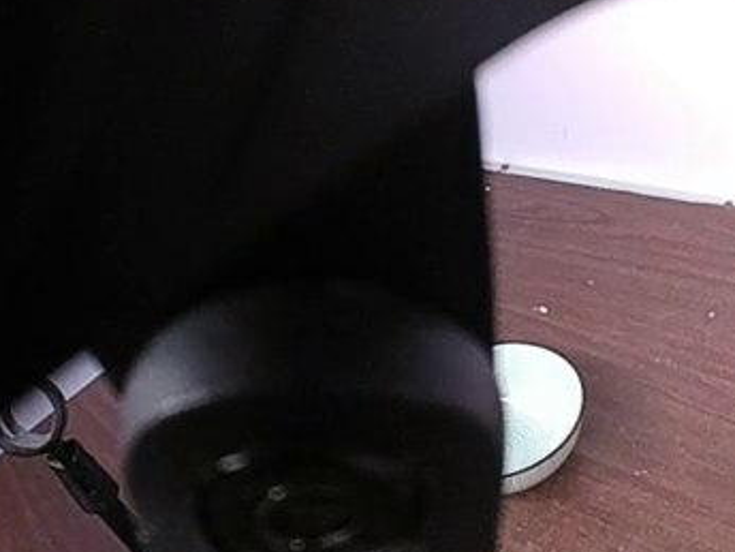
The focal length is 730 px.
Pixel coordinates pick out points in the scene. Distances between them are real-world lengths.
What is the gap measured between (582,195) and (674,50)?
0.175 meters

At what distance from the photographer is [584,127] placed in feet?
2.289

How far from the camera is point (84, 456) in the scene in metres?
0.362

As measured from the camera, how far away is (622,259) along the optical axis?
596 mm

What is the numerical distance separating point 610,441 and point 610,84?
35.3 centimetres

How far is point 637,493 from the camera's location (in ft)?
1.371

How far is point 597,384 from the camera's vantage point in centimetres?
50.1

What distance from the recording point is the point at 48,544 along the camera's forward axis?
0.534m

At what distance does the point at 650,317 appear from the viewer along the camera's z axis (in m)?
0.533

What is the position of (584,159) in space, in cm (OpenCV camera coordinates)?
(22.6, -11.8, 72.4)

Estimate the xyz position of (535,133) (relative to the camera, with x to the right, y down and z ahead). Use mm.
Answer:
(179, -149, 749)

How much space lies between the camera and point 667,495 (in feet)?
1.336

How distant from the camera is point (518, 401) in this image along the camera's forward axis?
1.556 feet

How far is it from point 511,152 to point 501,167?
2.1 cm

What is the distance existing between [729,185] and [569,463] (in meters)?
0.328

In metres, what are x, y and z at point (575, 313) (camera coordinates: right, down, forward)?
(0.166, 0.031, 0.565)
